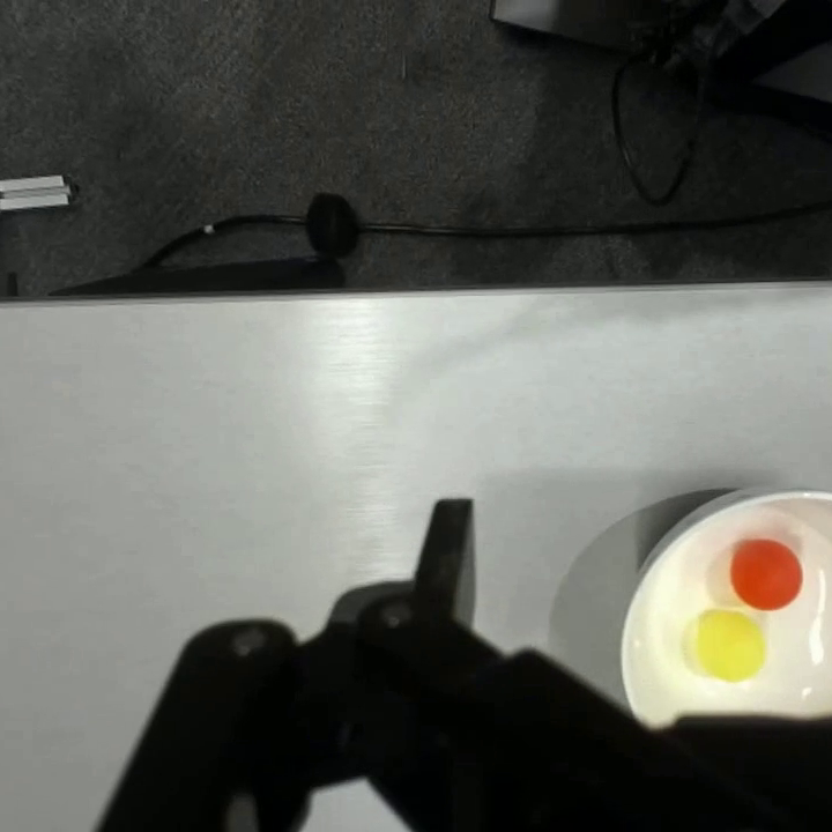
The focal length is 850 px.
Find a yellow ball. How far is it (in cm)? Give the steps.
Position in the image: (729, 648)
Endpoints: (689, 642), (765, 648)
Size in the image = sqrt((765 - 689)^2 + (648 - 642)^2) = 76 px
Real size ≈ 4.3 cm
Distance from the camera = focal length * real size / size in the image = 850 * 4.3 / 76 = 48.1 cm
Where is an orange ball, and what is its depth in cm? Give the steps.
Position in the image: (765, 562)
Endpoints: (730, 574), (802, 574)
Size in the image = 802 - 730 = 72 px
Real size ≈ 4.0 cm
Distance from the camera = focal length * real size / size in the image = 850 * 4.0 / 72 = 47.2 cm
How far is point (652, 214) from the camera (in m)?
1.219
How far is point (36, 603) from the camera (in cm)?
51.9
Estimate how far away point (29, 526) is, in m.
0.507
